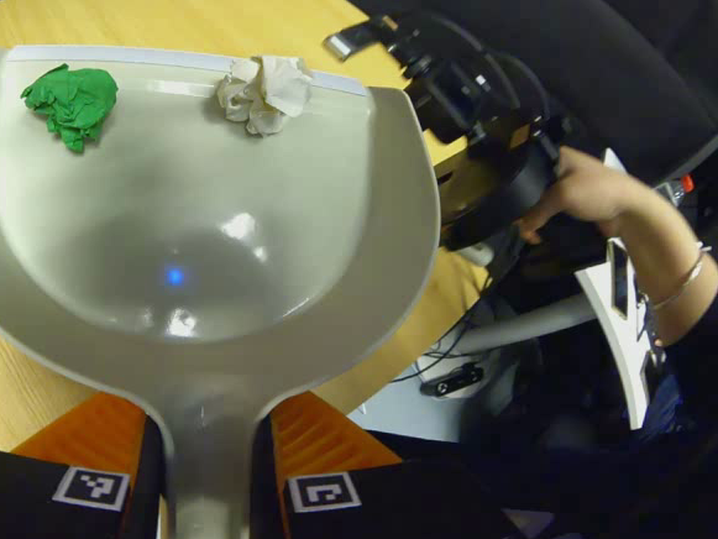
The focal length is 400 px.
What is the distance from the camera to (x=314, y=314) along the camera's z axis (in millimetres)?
157

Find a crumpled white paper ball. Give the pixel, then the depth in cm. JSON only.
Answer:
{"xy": [265, 90], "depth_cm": 14.3}

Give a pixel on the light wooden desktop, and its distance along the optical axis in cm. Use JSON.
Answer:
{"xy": [105, 9], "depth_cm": 35.2}

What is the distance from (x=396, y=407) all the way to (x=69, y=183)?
1223 millimetres

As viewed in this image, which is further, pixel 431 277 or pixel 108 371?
pixel 431 277

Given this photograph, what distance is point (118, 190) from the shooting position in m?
0.128

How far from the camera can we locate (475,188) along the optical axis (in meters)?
0.236

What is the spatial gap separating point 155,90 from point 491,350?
154.8 centimetres

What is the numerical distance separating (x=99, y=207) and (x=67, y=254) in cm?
2.5

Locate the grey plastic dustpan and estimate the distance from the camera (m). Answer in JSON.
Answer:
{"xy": [179, 255], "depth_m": 0.141}

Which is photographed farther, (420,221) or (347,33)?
(347,33)

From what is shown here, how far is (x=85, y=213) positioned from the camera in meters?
0.120

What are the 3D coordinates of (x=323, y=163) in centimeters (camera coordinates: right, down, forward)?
(-1.5, -5.4, 17.3)

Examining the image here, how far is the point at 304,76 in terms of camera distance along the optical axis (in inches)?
5.98

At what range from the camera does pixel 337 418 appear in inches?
4.43

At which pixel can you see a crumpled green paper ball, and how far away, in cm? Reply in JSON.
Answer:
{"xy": [71, 104], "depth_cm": 10.6}

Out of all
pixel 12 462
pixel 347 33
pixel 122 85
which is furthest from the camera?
pixel 347 33

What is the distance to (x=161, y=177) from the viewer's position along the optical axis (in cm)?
13.7

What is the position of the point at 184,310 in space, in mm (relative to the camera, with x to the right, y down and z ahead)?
(-64, 19, 138)

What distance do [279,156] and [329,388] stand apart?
0.280m

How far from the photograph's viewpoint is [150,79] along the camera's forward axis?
0.128 m
